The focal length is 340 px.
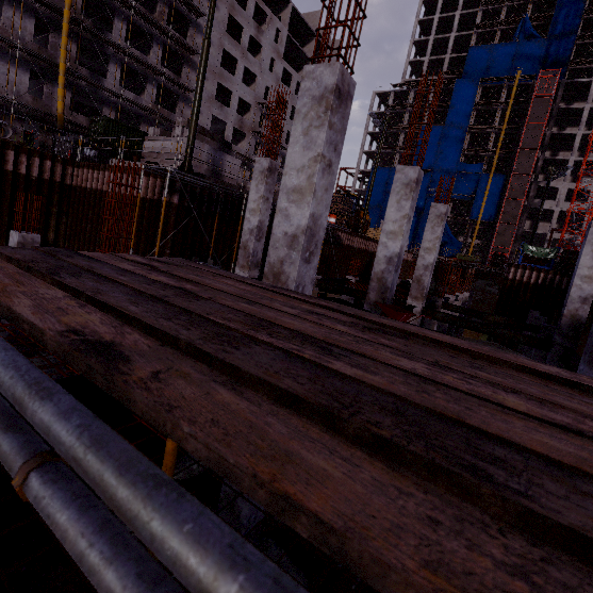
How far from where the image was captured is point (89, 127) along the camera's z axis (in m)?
29.1

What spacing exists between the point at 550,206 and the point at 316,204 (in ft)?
217

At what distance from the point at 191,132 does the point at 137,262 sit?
14.9 meters

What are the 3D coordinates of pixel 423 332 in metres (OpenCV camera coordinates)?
(0.54, 0.15, 1.47)

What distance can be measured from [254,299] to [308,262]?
12.8ft

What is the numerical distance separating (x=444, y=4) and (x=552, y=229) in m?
53.1

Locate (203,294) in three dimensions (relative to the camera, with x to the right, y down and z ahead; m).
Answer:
(-0.36, -0.01, 1.34)

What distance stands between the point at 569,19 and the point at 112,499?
8367 centimetres

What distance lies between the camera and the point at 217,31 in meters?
39.8

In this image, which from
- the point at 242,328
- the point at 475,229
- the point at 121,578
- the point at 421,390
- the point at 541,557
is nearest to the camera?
the point at 541,557

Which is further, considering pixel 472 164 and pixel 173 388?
pixel 472 164

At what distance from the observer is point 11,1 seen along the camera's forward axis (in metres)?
24.7

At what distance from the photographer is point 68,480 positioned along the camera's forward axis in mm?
537

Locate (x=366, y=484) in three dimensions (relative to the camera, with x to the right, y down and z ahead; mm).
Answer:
(91, 243, 454)

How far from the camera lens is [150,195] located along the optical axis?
1427cm

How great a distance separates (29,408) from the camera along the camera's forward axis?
53cm

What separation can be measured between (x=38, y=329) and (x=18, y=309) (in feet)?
0.43

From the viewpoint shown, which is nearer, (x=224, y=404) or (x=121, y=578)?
(x=121, y=578)

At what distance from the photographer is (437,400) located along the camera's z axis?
0.75 metres

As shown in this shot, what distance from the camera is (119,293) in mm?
1100

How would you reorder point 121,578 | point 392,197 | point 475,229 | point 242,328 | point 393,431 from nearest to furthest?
point 121,578, point 393,431, point 242,328, point 392,197, point 475,229

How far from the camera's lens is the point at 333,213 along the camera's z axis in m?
28.5

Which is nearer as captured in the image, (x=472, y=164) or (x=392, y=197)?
(x=392, y=197)
